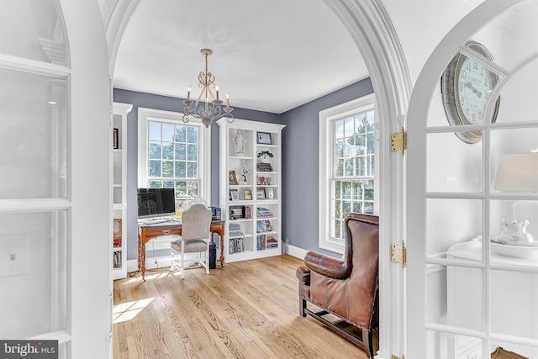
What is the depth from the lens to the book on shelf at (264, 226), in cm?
528.1
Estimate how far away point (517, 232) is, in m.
1.24
